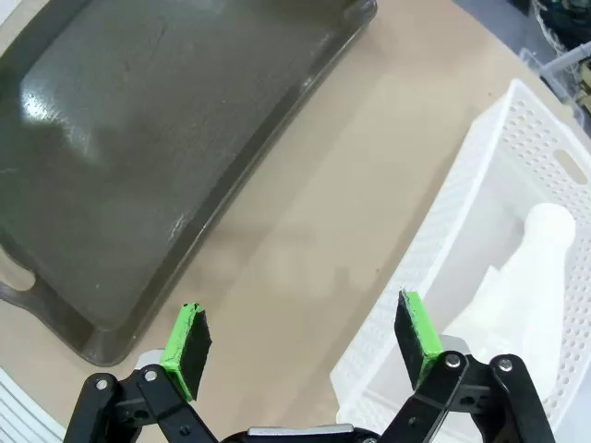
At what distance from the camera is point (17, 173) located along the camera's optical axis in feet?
0.716

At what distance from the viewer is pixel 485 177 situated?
0.911ft

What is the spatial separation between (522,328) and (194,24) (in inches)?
14.12

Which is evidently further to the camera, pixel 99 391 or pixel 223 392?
pixel 223 392

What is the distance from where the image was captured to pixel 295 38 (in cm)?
25.8

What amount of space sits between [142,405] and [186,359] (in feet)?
0.078

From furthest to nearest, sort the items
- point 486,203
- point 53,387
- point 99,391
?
point 486,203 > point 53,387 > point 99,391

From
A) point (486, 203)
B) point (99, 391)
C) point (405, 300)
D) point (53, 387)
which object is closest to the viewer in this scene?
point (99, 391)

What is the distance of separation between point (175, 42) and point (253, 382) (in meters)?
0.286

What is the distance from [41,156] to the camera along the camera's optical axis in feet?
0.730

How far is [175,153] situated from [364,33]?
205mm

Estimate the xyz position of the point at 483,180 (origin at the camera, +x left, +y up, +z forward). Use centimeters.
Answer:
(-17.5, 4.7, 27.7)

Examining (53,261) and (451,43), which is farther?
(451,43)

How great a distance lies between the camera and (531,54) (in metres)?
1.144

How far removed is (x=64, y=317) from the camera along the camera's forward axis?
209 millimetres

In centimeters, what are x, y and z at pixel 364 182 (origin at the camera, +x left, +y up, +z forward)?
(-5.4, 3.8, 26.0)

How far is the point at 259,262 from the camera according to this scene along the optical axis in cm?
24.4

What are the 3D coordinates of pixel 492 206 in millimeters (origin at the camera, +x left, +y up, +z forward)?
(-184, 23, 276)

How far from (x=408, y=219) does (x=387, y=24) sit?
19.7 centimetres

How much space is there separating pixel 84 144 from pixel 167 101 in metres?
0.078

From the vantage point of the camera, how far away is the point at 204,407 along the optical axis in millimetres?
227

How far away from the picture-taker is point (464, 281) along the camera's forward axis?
26.5 cm

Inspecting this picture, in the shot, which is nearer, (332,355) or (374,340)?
(374,340)
